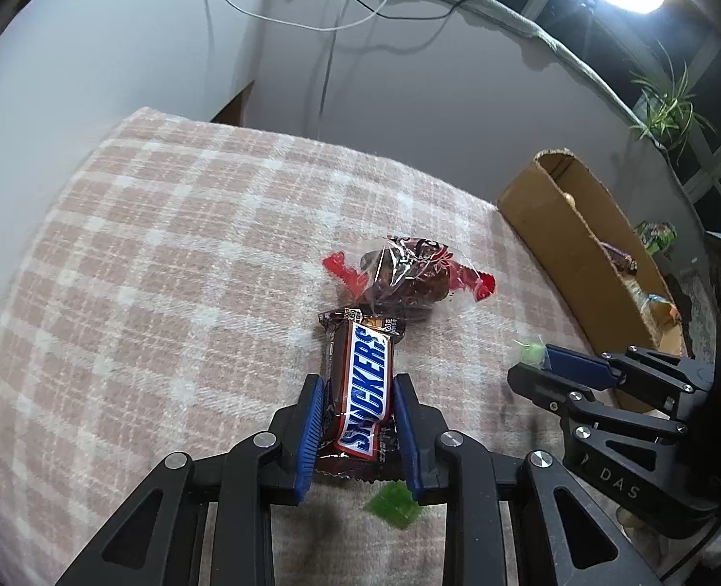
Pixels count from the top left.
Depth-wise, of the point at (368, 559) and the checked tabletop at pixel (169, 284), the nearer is the point at (368, 559).
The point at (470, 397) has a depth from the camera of six inches.
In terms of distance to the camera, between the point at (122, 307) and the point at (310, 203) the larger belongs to the point at (310, 203).
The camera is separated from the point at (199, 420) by four inches.
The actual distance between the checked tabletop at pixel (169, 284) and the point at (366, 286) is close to four inches.
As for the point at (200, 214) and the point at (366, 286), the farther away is the point at (200, 214).
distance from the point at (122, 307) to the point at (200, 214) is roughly three inches
